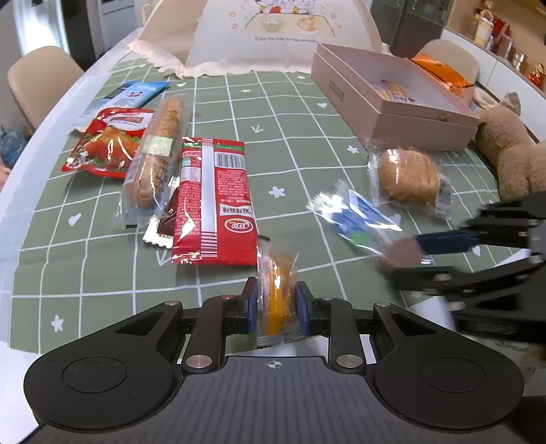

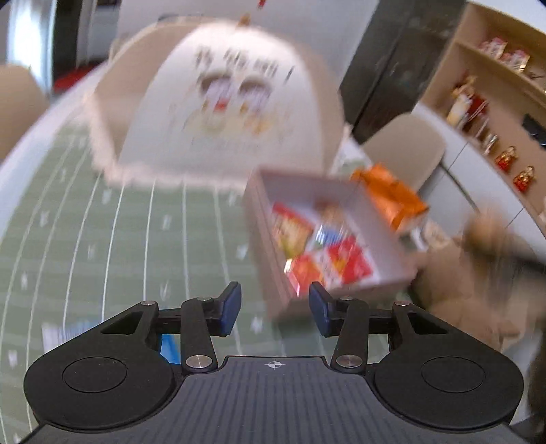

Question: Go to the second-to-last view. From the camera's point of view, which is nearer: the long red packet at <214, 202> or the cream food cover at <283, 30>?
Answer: long red packet

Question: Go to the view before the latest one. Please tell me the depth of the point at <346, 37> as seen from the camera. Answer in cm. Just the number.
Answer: 38.3

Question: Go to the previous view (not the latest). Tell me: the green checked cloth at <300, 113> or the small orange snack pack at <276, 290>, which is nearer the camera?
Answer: small orange snack pack

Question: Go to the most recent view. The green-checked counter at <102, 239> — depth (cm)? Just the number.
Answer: 27.5

